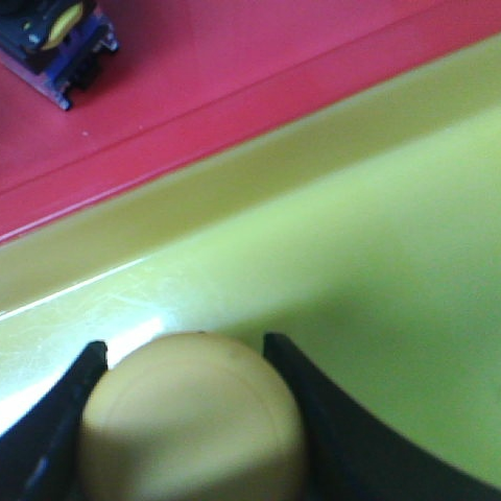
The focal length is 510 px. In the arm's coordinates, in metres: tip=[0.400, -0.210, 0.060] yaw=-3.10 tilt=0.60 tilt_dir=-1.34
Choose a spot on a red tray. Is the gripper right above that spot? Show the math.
Red tray: at (195, 73)
Where the gripper would land: (194, 379)
Error right in the picture ≈ -0.002 m
Error up in the picture ≈ 0.101 m
Picture right, in the arm's axes = (cos(yaw), sin(yaw)) = (cos(-3.10), sin(-3.10)) = (-0.999, -0.042)
Picture up, in the arm's axes = (-sin(yaw), cos(yaw)) = (0.042, -0.999)
Move = error right * picture right + error up * picture up = -0.002 * (-0.999, -0.042) + 0.101 * (0.042, -0.999) = (0.006, -0.101) m
Goal = tip + move = (0.400, -0.210) + (0.006, -0.101) = (0.406, -0.311) m
Distance to move = sqrt(0.006^2 + (-0.101)^2) = 0.101 m
Lined up (within 0.02 m)? 0.101 >= 0.02, so no
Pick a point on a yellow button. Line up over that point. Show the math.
Yellow button: at (193, 423)
Where the gripper would land: (194, 379)
Error right in the picture ≈ 0.004 m
Error up in the picture ≈ -0.005 m
Picture right, in the arm's axes = (cos(yaw), sin(yaw)) = (cos(-3.10), sin(-3.10)) = (-0.999, -0.042)
Picture up, in the arm's axes = (-sin(yaw), cos(yaw)) = (0.042, -0.999)
Move = error right * picture right + error up * picture up = 0.004 * (-0.999, -0.042) + (-0.005) * (0.042, -0.999) = (-0.004, 0.005) m
Goal = tip + move = (0.400, -0.210) + (-0.004, 0.005) = (0.396, -0.205) m
Distance to move = sqrt((-0.004)^2 + 0.005^2) = 0.006 m
Lined up already (within 0.02 m)? 0.006 < 0.02, so yes
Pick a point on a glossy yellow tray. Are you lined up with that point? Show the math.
Glossy yellow tray: at (361, 251)
Where the gripper would land: (194, 379)
Error right in the picture ≈ 0.048 m
Error up in the picture ≈ 0.037 m
Picture right, in the arm's axes = (cos(yaw), sin(yaw)) = (cos(-3.10), sin(-3.10)) = (-0.999, -0.042)
Picture up, in the arm's axes = (-sin(yaw), cos(yaw)) = (0.042, -0.999)
Move = error right * picture right + error up * picture up = 0.048 * (-0.999, -0.042) + 0.037 * (0.042, -0.999) = (-0.046, -0.039) m
Goal = tip + move = (0.400, -0.210) + (-0.046, -0.039) = (0.354, -0.249) m
Distance to move = sqrt((-0.046)^2 + (-0.039)^2) = 0.060 m
Lined up (within 0.02 m)? 0.060 >= 0.02, so no
